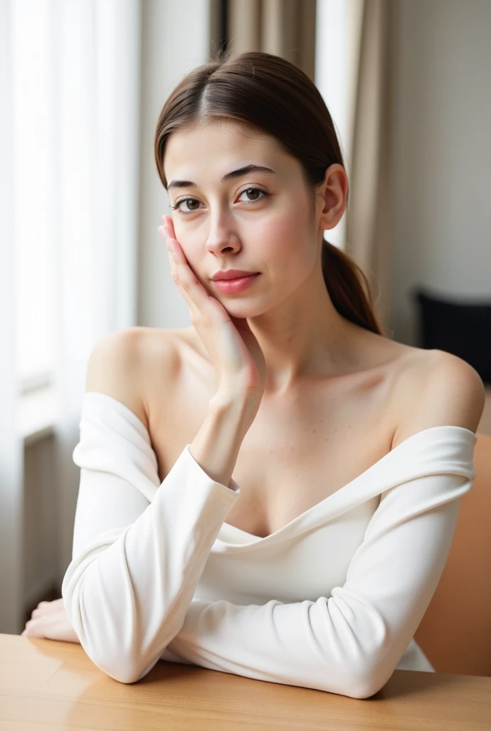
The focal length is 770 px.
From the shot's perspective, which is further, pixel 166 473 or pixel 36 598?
pixel 36 598

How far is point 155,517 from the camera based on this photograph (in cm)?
106

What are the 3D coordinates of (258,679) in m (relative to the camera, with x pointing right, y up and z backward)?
(0.02, -0.41, -1.01)

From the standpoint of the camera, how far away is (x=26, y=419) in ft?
8.11

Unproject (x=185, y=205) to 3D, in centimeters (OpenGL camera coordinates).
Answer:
(-9, 25, -122)

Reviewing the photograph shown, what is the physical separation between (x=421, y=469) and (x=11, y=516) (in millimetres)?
1318

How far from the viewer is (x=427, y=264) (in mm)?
5082

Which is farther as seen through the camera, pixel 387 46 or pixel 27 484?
pixel 387 46

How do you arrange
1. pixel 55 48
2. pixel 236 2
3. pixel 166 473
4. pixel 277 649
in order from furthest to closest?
1. pixel 236 2
2. pixel 55 48
3. pixel 166 473
4. pixel 277 649

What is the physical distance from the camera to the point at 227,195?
1.17m

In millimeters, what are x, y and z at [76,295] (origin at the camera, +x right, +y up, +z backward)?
(-562, 233, -2564)

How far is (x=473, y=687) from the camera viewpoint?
979 mm

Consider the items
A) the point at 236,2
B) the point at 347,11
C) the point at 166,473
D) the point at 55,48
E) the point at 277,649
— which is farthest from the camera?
the point at 347,11

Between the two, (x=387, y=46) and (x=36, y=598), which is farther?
(x=387, y=46)

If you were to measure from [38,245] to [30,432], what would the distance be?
650mm

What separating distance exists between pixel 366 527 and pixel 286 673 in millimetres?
312

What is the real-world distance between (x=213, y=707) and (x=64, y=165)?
2.01 m

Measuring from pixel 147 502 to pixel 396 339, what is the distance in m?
4.19

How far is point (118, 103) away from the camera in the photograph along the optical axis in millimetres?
2729

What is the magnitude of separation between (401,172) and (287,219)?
160 inches

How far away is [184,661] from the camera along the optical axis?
1.07 metres

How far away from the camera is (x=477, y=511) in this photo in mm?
1365

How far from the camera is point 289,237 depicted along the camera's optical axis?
1.20 m
